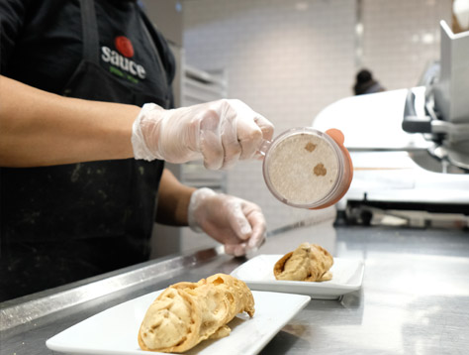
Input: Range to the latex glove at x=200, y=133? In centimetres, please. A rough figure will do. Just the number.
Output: 85
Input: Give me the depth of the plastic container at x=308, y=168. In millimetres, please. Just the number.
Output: 848
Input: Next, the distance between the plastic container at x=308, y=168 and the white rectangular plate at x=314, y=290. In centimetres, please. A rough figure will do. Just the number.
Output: 14
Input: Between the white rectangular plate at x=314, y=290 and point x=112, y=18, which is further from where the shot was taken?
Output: point x=112, y=18
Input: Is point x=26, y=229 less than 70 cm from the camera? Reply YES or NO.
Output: NO
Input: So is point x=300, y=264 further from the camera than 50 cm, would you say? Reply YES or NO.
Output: YES
